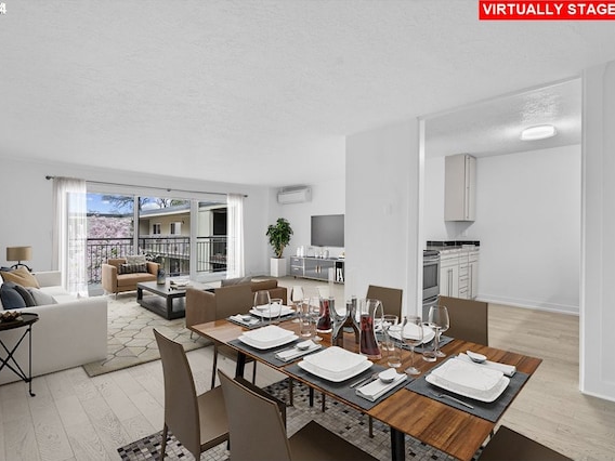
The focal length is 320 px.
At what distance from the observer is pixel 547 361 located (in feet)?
10.4

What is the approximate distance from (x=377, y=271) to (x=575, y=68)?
2505 millimetres

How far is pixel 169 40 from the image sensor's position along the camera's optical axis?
2086 mm

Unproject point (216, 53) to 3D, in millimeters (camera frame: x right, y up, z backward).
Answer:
(-638, 1233, -2249)

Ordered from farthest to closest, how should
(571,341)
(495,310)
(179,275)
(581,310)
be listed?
(179,275) > (495,310) > (571,341) > (581,310)

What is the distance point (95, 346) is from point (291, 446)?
105 inches

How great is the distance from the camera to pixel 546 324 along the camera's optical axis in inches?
174

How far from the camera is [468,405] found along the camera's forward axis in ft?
3.68

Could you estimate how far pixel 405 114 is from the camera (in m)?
3.45

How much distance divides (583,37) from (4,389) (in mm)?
4911

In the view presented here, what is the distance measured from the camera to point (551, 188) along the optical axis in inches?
204

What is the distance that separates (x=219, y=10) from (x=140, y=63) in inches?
36.9

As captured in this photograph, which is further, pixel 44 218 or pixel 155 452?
pixel 44 218

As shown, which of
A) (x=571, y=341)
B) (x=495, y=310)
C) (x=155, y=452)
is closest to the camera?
(x=155, y=452)

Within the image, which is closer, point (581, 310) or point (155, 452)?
point (155, 452)

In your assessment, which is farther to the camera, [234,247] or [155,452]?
[234,247]

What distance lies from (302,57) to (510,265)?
5131 mm

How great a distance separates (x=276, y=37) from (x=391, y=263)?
2.59 meters

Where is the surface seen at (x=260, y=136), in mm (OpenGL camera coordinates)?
(-623, 1236, -4271)

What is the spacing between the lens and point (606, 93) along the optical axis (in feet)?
8.19

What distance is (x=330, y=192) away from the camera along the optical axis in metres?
8.13

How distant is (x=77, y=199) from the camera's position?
19.7 feet

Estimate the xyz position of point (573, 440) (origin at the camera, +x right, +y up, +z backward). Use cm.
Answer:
(160, -126, -198)
